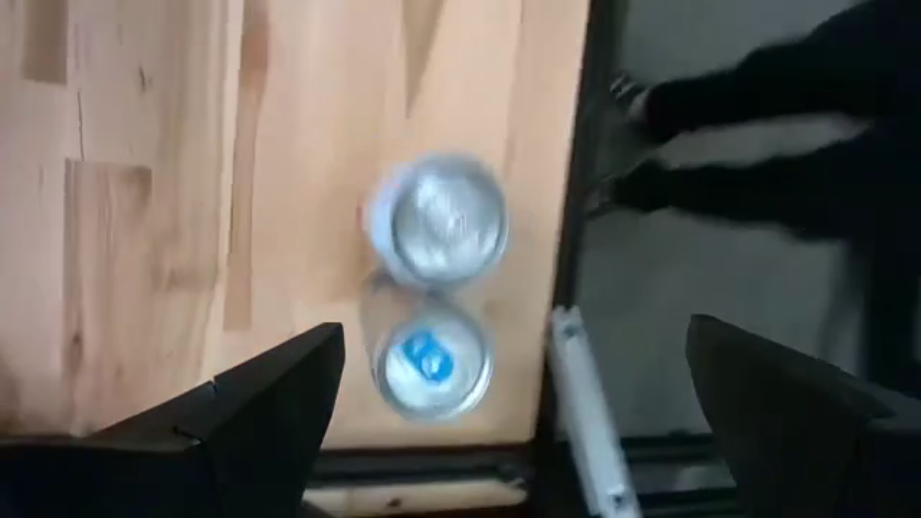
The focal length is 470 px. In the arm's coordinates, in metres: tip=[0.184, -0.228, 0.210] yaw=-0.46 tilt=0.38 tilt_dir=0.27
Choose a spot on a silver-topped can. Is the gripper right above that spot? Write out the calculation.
Silver-topped can: at (436, 220)
Going straight down, the gripper lands at: (422, 285)
Gap right in the image ≈ 0.006 m
Gap up in the image ≈ 0.028 m
Image right, in the arm's axes = (cos(yaw), sin(yaw)) = (cos(-0.46), sin(-0.46)) = (0.896, -0.444)
Image up, in the arm's axes = (-sin(yaw), cos(yaw)) = (0.444, 0.896)
Move = gap right × image right + gap up × image up = 0.006 × (0.896, -0.444) + 0.028 × (0.444, 0.896) = (0.018, 0.022) m
Goal = tip + move = (0.184, -0.228) + (0.018, 0.022) = (0.202, -0.206) m
Length of the move = √(0.018² + 0.022²) = 0.028 m
Lined up (within 0.02 m)? 0.028 ≥ 0.02, so no
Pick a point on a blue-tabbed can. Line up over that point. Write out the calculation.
Blue-tabbed can: at (429, 364)
Going straight down, the gripper lands at: (422, 285)
Gap right in the image ≈ 0.001 m
Gap up in the image ≈ -0.033 m
Image right, in the arm's axes = (cos(yaw), sin(yaw)) = (cos(-0.46), sin(-0.46)) = (0.896, -0.444)
Image up, in the arm's axes = (-sin(yaw), cos(yaw)) = (0.444, 0.896)
Move = gap right × image right + gap up × image up = 0.001 × (0.896, -0.444) + (-0.033) × (0.444, 0.896) = (-0.014, -0.030) m
Goal = tip + move = (0.184, -0.228) + (-0.014, -0.030) = (0.170, -0.258) m
Length of the move = √((-0.014)² + (-0.030)²) = 0.033 m
Lined up already (within 0.02 m)? 0.033 ≥ 0.02, so no
